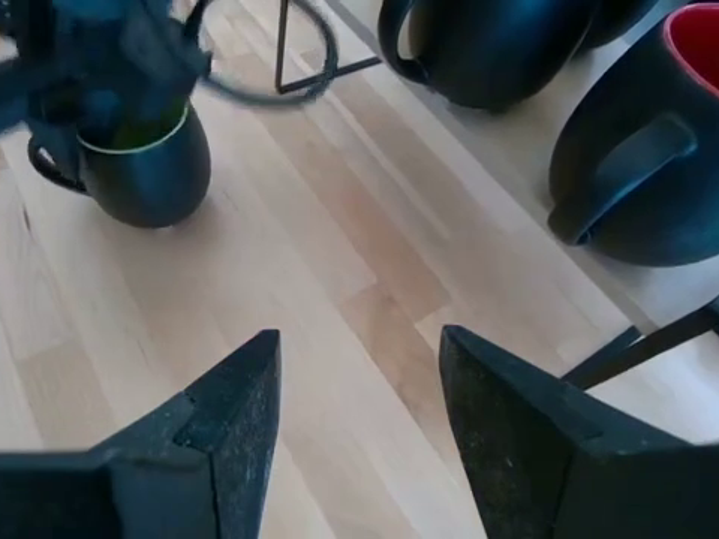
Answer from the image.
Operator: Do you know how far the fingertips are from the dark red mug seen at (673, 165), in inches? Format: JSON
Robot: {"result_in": 6.9}
